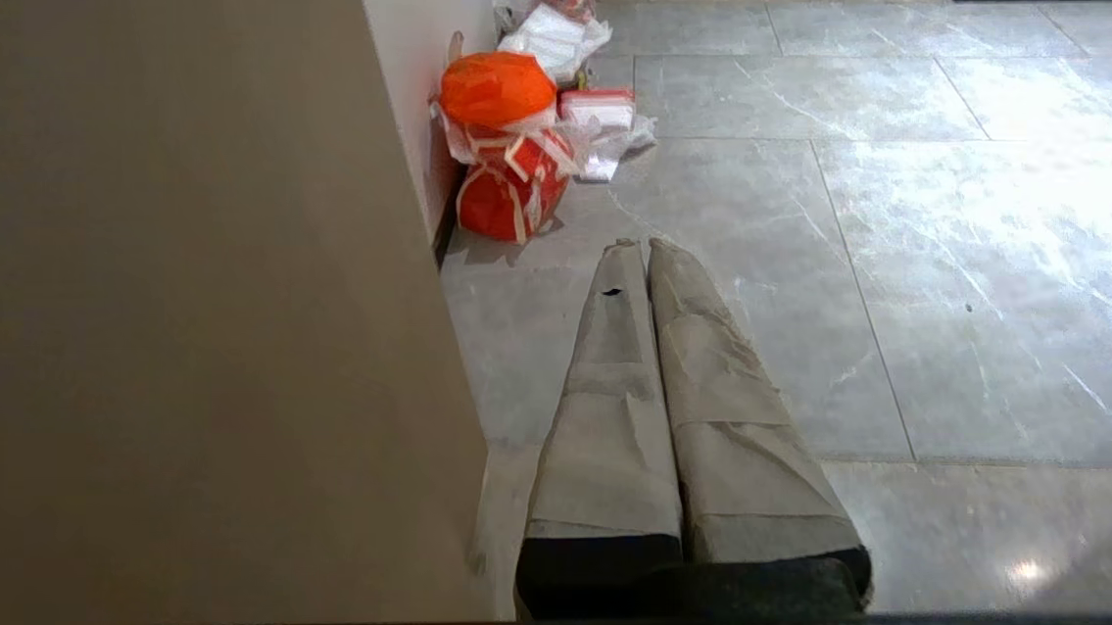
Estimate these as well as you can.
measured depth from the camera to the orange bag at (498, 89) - 1058mm.
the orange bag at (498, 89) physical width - 199mm.
